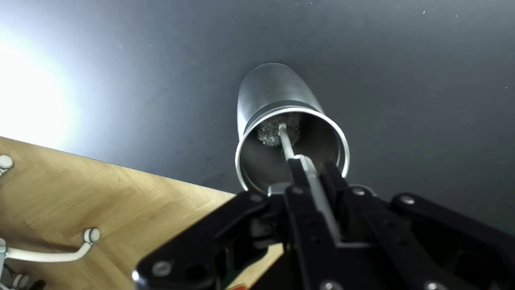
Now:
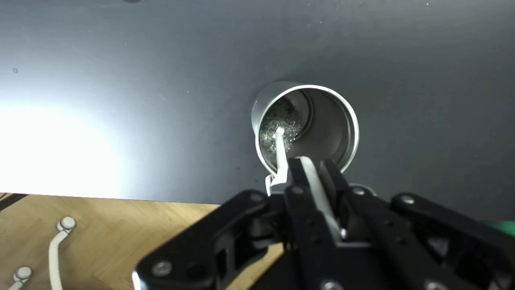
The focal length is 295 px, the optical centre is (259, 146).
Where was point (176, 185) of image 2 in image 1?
[119, 146]
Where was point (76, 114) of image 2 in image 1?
[12, 40]
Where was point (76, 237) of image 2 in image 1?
[12, 178]
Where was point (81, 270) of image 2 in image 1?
[12, 213]
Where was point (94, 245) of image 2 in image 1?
[31, 191]
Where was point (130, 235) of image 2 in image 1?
[73, 188]
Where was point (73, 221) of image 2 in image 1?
[10, 161]
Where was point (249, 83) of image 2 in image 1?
[220, 53]
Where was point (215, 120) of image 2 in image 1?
[175, 84]
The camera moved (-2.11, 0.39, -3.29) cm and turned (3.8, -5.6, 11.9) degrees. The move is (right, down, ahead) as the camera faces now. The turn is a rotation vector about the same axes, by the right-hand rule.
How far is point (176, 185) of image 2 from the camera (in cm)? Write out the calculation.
In image 1: (119, 146)
Lens distortion: small
Without the rotation = (119, 146) rotated by (-3.8, 5.6, -11.9) degrees = (157, 190)
Parallax in x = 157 - 176 = -19 px
Pixels from centre = 157 - 259 = -102 px
Depth = (focal length · move right - pixels from centre · move ahead) / parallax = (295 · (-2.11) - (-102) · (-3.29)) / (-19) = (-622.45 - 335.58) / (-19) = -958.03 / (-19) = 50.4 cm
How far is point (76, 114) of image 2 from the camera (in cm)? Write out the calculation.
In image 1: (12, 40)
Lens distortion: small
Without the rotation = (12, 40) rotated by (-3.8, 5.6, -11.9) degrees = (48, 114)
Parallax in x = 48 - 76 = -28 px
Pixels from centre = 48 - 259 = -211 px
Depth = (focal length · move right - pixels from centre · move ahead) / parallax = (295 · (-2.11) - (-211) · (-3.29)) / (-28) = (-622.45 - 694.19) / (-28) = -1316.64 / (-28) = 47.0 cm
